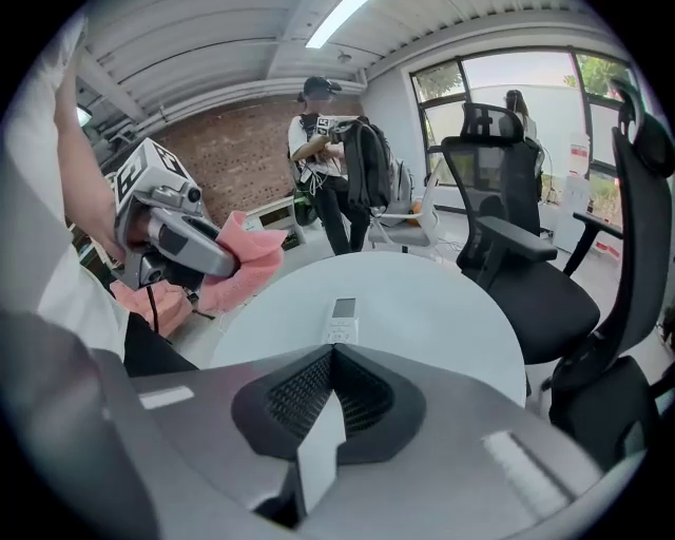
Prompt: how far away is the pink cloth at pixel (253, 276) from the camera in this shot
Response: Around 129 mm.

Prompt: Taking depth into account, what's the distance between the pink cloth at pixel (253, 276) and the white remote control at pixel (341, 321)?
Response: Around 150 mm.

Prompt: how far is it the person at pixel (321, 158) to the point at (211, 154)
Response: Around 2212 mm.

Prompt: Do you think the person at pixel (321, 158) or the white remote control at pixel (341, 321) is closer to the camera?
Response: The white remote control.

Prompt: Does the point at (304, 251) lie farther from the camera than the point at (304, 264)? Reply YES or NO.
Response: YES.

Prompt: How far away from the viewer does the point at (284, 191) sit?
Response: Around 2546 mm.

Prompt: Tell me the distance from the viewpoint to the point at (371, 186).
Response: Around 803 mm.

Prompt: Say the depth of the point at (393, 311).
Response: Around 238 mm.

